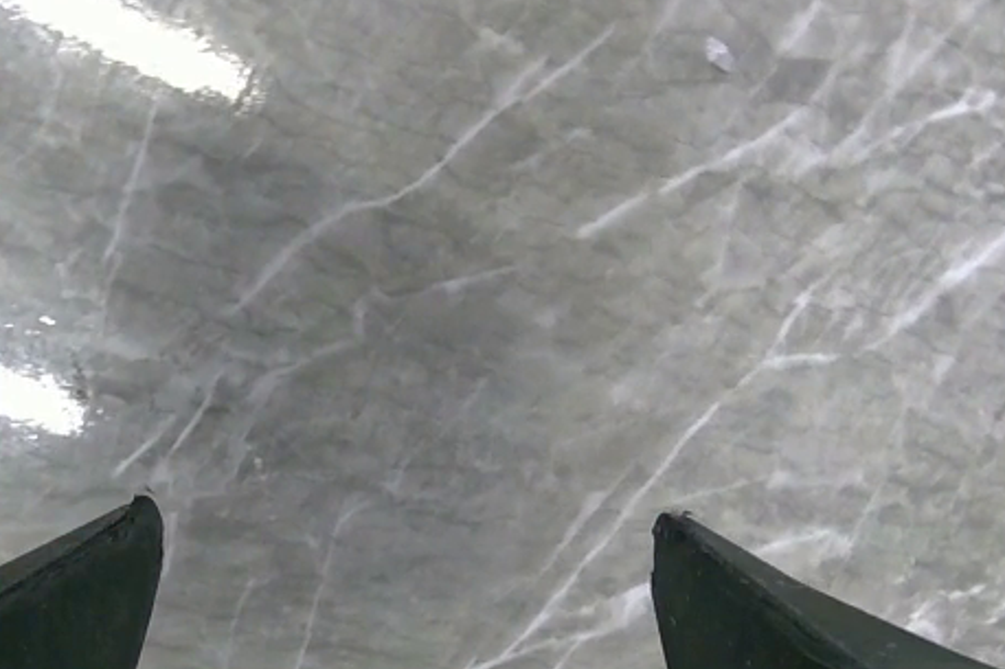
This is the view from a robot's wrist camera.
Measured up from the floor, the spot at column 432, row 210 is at zero centimetres.
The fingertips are eleven centimetres off the floor.
